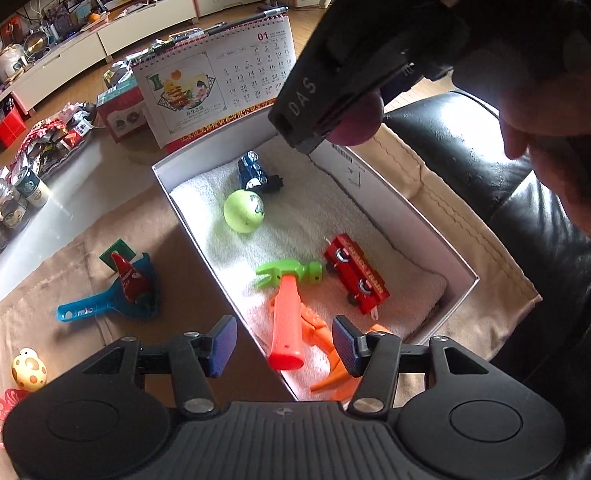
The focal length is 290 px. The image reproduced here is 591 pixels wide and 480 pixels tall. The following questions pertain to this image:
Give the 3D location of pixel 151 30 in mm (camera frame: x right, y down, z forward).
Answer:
(-983, -1489, 1425)

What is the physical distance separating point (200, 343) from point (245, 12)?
7.683 feet

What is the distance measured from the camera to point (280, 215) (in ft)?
1.18

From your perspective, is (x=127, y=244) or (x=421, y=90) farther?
(x=421, y=90)

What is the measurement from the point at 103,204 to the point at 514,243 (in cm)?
66.1

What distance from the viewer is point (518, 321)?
0.29 m

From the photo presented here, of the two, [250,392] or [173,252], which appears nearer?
[250,392]

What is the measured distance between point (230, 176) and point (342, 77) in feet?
1.03

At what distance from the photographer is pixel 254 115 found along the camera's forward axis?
1.140 feet

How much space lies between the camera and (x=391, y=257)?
32.7 cm

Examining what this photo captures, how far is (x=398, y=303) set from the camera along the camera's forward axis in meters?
0.29

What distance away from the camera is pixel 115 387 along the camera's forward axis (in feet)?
0.19

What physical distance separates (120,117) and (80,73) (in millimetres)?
1864

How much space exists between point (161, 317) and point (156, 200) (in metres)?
0.20

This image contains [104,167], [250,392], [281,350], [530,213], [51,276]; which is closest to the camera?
[281,350]

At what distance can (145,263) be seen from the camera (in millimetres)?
348

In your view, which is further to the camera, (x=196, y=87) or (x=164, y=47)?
(x=196, y=87)

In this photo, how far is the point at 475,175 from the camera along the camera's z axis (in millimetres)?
352

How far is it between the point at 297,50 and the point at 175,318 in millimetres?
1389

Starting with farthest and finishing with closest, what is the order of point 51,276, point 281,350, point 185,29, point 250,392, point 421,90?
point 185,29 → point 421,90 → point 51,276 → point 250,392 → point 281,350

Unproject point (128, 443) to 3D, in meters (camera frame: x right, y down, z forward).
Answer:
(-0.034, 0.041, 0.040)

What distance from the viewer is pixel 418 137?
393mm

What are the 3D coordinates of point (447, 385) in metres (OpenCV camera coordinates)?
(0.041, 0.038, 0.062)
